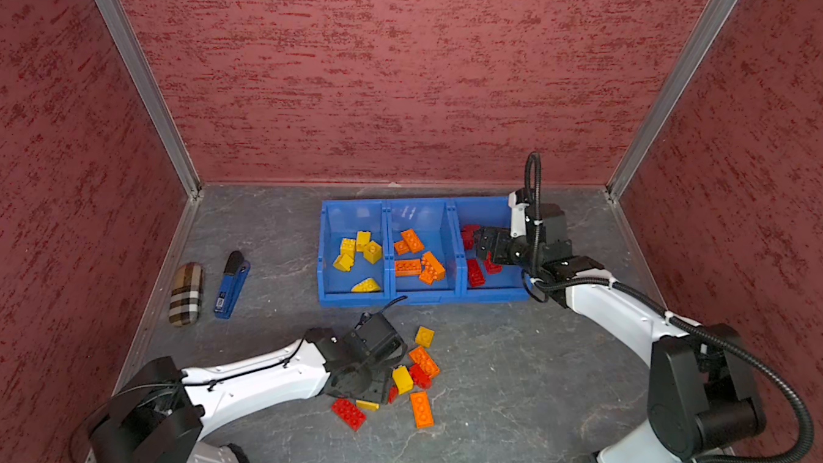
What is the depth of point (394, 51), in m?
0.953
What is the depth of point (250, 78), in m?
1.014
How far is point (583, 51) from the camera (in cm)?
95.7
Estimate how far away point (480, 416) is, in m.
0.853
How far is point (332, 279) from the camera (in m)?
1.048
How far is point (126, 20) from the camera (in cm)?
91.0
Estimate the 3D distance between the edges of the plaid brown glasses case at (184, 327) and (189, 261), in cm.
16.1
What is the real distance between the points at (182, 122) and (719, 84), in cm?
120.8
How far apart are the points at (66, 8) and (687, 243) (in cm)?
132.2
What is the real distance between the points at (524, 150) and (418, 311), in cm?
51.7
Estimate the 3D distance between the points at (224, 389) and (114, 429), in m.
0.111
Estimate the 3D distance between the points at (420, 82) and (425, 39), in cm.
10.6
